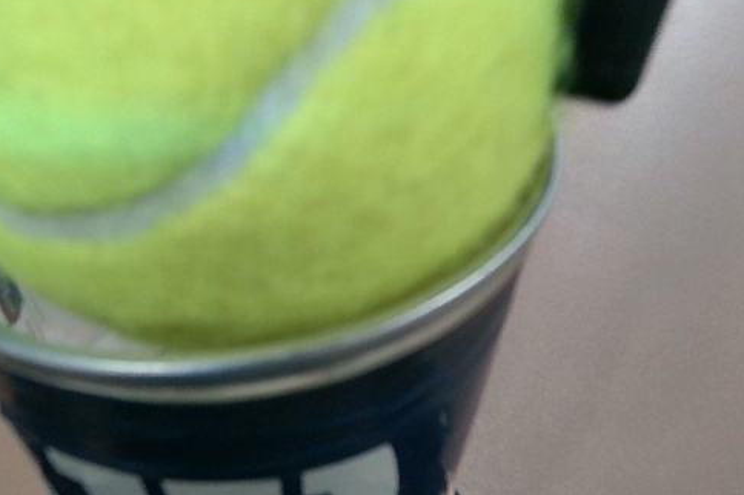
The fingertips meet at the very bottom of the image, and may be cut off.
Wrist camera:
Query: What's the fingertip-to-target distance if the target is the ball near (229, 100) (millimeters)?
Result: The Euclidean distance from the gripper fingertips to the ball near (229, 100) is 135 mm.
